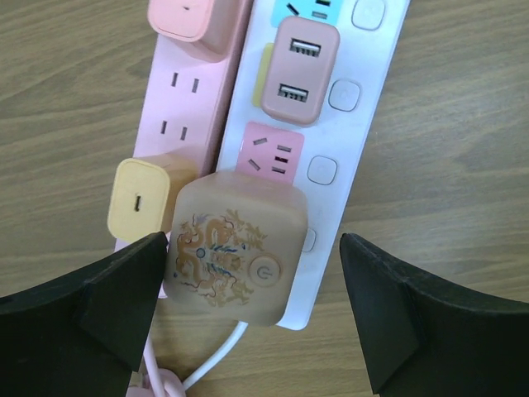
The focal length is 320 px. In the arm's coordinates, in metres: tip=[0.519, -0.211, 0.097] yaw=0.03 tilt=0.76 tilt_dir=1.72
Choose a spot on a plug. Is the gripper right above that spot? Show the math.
Plug: at (306, 45)
Going straight down, the gripper lands at: (254, 238)
Gap right in the picture ≈ 0.023 m
Gap up in the picture ≈ 0.080 m
Picture right, in the arm's axes = (cos(yaw), sin(yaw)) = (cos(0.03), sin(0.03)) = (1.000, 0.030)
Picture up, in the arm's axes = (-sin(yaw), cos(yaw)) = (-0.030, 1.000)
Move = gap right × picture right + gap up × picture up = 0.023 × (1.000, 0.030) + 0.080 × (-0.030, 1.000) = (0.021, 0.081) m
New position = tip + move = (0.519, -0.211) + (0.021, 0.081) = (0.540, -0.130) m
Distance to move = √(0.021² + 0.081²) = 0.084 m
Lined up (within 0.02 m)? 0.084 ≥ 0.02, so no
